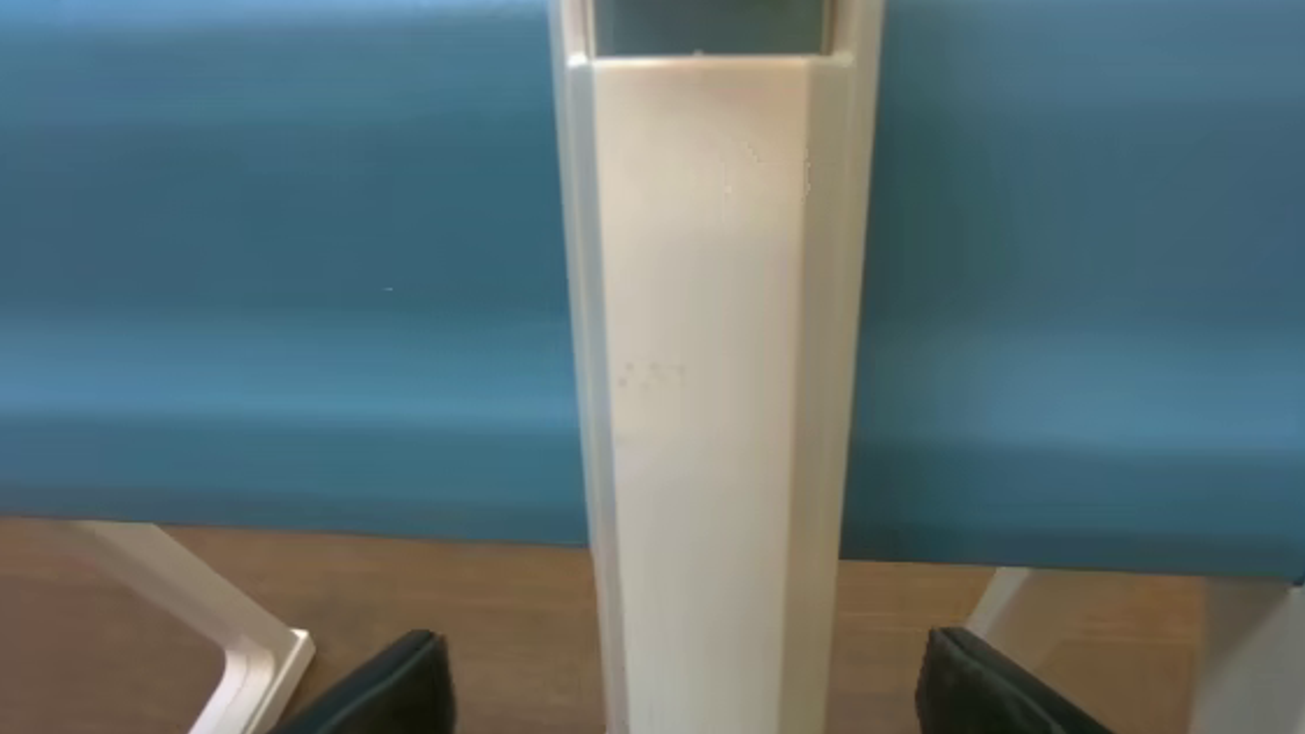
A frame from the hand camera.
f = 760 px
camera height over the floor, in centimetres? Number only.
29.2

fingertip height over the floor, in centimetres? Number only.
20.7

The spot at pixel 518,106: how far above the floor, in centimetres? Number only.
26.7

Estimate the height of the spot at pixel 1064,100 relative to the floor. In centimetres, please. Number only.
26.6

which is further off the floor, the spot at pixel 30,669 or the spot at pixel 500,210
spot at pixel 500,210

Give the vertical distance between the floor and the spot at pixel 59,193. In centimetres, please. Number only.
25.8

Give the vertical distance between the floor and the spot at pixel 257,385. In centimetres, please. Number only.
23.2

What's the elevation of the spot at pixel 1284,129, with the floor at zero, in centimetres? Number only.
26.3

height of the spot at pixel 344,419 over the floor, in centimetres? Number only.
22.7

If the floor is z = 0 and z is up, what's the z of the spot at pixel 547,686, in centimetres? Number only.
0.0

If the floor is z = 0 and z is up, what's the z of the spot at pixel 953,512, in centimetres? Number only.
21.9

